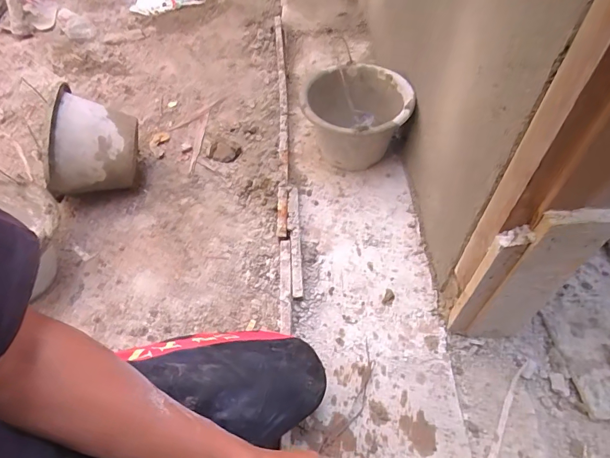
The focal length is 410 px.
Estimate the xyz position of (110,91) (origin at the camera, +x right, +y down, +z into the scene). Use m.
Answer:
(-0.629, -0.443, 1.315)

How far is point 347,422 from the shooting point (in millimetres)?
665

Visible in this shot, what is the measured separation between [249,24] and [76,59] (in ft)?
2.01

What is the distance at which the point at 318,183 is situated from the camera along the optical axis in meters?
0.96

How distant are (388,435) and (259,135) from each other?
0.80m

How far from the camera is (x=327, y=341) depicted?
2.445 ft

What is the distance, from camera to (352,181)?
3.169ft

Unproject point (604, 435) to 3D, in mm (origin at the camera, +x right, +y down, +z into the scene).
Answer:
(520, 358, 706)

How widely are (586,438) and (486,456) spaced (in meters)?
0.21

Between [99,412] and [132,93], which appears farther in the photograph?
[132,93]

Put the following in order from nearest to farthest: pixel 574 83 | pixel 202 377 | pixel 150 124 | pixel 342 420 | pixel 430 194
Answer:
pixel 574 83 < pixel 202 377 < pixel 342 420 < pixel 430 194 < pixel 150 124

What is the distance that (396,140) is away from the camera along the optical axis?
1069 mm

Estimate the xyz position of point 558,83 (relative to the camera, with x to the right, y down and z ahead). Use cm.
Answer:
(26.1, -14.9, 41.9)

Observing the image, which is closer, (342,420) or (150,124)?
(342,420)

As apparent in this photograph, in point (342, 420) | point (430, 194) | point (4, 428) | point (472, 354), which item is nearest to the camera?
point (4, 428)

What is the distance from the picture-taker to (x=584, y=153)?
43.5cm

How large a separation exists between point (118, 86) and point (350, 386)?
1164mm

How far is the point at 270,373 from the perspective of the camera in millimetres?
530

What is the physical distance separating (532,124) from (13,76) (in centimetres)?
150.2

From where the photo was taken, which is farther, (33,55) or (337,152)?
(33,55)

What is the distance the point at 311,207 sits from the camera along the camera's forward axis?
92.2cm

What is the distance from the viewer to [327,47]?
1.29 meters

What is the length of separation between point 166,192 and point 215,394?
0.65 m
